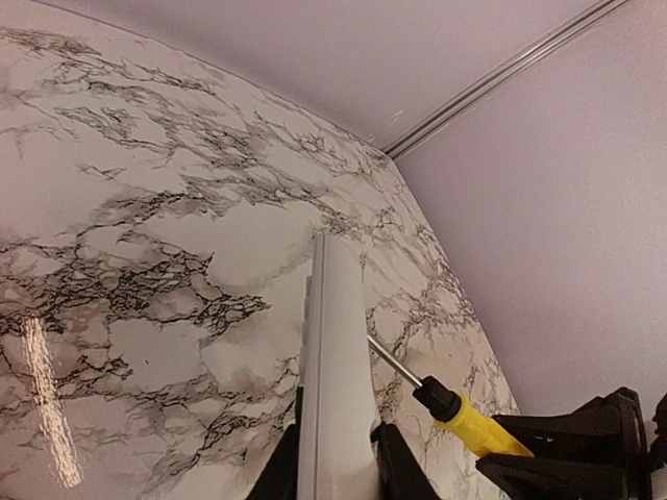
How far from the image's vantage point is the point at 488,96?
721 millimetres

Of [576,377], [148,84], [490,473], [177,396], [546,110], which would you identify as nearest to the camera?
[490,473]

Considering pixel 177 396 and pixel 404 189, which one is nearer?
pixel 177 396

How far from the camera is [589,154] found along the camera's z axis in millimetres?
603

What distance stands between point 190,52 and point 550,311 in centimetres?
78.7

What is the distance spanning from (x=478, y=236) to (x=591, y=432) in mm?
641

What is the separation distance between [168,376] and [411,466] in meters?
0.15

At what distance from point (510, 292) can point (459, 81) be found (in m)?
0.48

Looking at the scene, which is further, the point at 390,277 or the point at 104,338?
the point at 390,277

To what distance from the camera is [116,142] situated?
215mm

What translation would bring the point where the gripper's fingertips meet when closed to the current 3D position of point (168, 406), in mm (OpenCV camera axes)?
(-92, 26, 67)

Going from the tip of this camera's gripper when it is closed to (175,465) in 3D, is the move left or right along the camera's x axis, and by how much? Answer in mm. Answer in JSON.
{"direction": "left", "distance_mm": 85}

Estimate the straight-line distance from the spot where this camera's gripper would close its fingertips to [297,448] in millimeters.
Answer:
21

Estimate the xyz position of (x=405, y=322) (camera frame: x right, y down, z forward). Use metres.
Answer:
(0.081, 0.080, 0.424)

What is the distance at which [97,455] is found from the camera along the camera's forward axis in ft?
0.39

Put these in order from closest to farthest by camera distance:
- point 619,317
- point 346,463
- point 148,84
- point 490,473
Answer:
point 346,463
point 490,473
point 148,84
point 619,317

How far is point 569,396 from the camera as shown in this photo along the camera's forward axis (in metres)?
0.61

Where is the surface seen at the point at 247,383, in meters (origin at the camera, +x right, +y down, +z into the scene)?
(-0.059, 0.080, 0.209)

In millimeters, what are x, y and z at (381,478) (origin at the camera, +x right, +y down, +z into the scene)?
(9, 50, 69)

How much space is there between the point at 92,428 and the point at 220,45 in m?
0.46

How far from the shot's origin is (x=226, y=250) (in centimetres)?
25.6

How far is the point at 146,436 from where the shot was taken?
142mm

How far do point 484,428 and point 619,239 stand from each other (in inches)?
26.58

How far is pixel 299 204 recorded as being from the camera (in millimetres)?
374

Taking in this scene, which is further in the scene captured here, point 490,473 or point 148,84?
point 148,84

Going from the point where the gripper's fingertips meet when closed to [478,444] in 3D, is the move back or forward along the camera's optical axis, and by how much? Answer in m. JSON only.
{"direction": "forward", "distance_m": 0.050}

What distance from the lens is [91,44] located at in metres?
0.23
